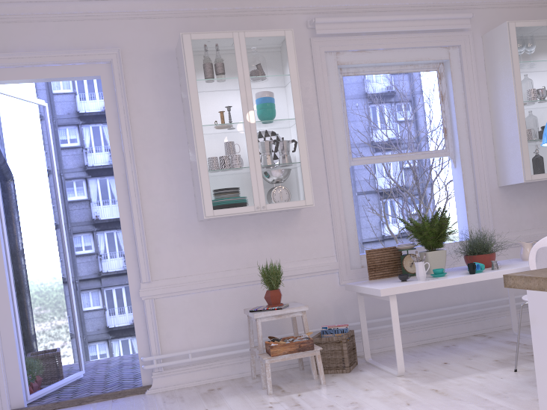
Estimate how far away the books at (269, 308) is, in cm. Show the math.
Opposite edges: (249, 310), (289, 305)
True size ≈ 28.7 cm
Size in the image = √((289 - 249)² + (310 - 305)²) = 40 px
Focal length ≈ 660 px
Depth = focal length · true size / size in the image = 660 · 28.7 / 40 = 473.6 cm
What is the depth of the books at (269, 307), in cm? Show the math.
Opposite edges: (249, 310), (289, 305)
True size ≈ 28.8 cm
Size in the image = √((289 - 249)² + (310 - 305)²) = 40 px
Depth = focal length · true size / size in the image = 660 · 28.8 / 40 = 475.2 cm
